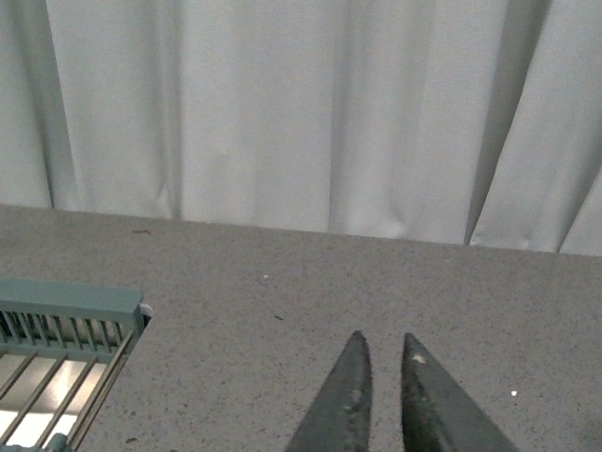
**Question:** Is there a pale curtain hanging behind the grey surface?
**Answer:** Yes, a pale curtain hangs in folds behind the grey surface.

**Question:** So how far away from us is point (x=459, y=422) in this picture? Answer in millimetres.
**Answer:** 69mm.

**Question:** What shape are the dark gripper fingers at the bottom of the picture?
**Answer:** They are wedge-shaped, tapering to narrow tips at the top.

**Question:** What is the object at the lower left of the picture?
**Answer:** It is a rack-like object with a grey-green slatted frame and metal rods.

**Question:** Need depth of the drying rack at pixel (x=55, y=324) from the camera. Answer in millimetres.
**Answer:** 502mm.

